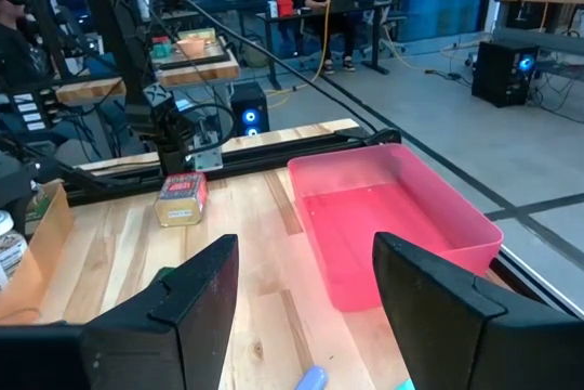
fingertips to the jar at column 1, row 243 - 0.427 m.
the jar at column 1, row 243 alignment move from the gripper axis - Left by 0.323 m, then down by 0.129 m.
